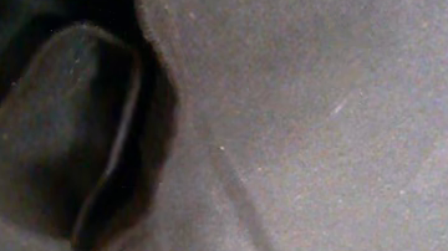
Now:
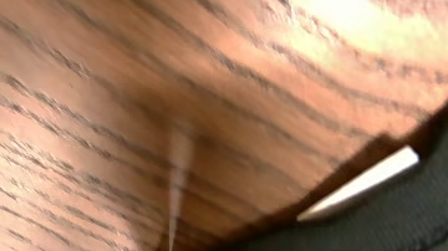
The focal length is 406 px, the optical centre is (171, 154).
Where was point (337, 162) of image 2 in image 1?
out of view
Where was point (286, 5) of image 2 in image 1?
out of view
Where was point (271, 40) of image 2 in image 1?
out of view
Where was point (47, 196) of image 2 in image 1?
out of view
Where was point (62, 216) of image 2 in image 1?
out of view
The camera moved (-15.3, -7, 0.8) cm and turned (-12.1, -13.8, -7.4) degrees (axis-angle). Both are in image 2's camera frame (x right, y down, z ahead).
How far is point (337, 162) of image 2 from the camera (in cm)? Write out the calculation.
In image 1: out of view, so can't triangulate
Estimated depth ≈ 8.2 cm
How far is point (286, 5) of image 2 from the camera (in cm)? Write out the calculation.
In image 1: out of view, so can't triangulate
Estimated depth ≈ 6.7 cm
